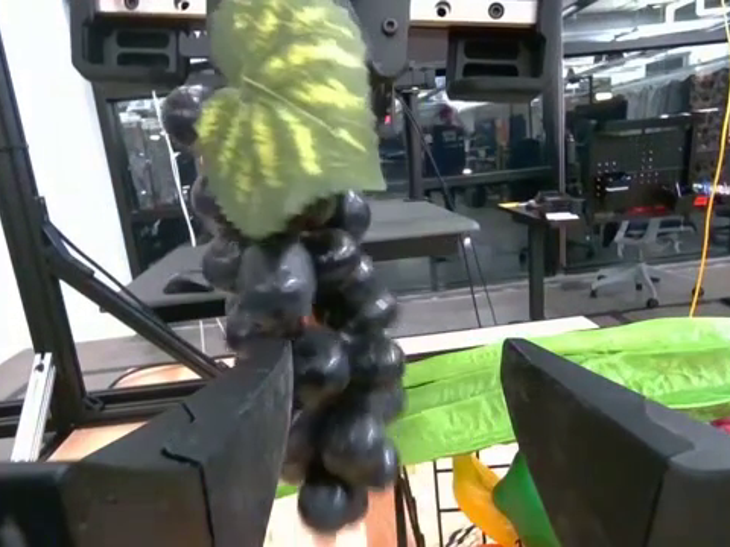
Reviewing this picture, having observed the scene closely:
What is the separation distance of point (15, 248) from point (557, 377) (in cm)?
64.5

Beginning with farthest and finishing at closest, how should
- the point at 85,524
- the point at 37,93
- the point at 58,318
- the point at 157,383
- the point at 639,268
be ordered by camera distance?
the point at 639,268
the point at 37,93
the point at 157,383
the point at 58,318
the point at 85,524

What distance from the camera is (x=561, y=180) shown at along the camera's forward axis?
3.497 metres

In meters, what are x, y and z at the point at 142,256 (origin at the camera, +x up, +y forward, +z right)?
(0.127, 3.536, -1.619)

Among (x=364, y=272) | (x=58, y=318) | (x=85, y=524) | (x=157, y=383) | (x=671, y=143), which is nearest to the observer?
(x=85, y=524)

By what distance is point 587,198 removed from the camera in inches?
83.66

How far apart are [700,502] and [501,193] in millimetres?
3722

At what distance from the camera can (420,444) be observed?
9.82 inches

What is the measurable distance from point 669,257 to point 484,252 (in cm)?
122.1

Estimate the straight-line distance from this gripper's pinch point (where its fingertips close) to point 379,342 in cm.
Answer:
2.3

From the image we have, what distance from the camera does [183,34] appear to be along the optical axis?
197mm

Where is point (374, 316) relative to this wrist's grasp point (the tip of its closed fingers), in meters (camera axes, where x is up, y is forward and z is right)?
(0.007, 0.024, -0.006)

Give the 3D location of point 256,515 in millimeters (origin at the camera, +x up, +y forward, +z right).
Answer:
(-39, 78, -17)

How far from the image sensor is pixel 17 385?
2682 millimetres

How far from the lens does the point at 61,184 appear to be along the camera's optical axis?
2999mm

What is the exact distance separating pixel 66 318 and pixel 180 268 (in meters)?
0.584

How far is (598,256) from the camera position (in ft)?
11.237

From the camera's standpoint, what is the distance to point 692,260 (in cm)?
336.9

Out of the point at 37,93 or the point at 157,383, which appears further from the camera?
the point at 37,93

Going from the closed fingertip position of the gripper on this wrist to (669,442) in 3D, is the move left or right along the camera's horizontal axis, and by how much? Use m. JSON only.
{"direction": "right", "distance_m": 0.030}

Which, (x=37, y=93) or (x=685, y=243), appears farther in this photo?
(x=685, y=243)

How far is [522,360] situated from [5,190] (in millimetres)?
635

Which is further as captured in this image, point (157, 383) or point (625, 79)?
point (625, 79)

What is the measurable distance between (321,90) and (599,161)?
225.7 cm

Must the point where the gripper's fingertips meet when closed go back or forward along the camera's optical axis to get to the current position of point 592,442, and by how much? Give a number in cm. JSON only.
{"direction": "back", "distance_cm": 3.7}

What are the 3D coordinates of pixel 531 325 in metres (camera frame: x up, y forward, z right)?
(-0.083, 0.781, 0.263)

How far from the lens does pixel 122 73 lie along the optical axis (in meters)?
0.198
